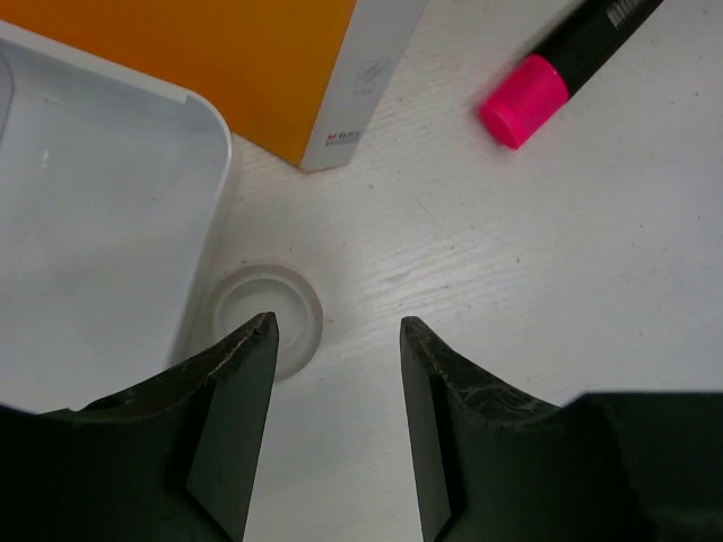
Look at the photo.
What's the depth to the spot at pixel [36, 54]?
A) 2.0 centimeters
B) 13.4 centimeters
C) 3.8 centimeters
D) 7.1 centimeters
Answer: B
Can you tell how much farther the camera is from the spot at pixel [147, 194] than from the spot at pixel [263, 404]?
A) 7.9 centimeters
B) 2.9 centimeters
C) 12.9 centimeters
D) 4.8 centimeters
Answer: D
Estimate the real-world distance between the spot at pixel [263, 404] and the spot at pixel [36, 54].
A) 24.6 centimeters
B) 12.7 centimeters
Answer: B
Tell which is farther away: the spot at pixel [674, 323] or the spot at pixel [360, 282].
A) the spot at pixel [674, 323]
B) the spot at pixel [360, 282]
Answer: A
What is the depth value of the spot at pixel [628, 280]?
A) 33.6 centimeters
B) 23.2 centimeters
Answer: B
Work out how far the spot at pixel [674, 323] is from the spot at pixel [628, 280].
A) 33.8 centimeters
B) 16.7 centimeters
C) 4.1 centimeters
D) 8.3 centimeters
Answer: C
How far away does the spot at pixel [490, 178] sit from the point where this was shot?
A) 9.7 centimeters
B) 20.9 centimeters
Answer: B
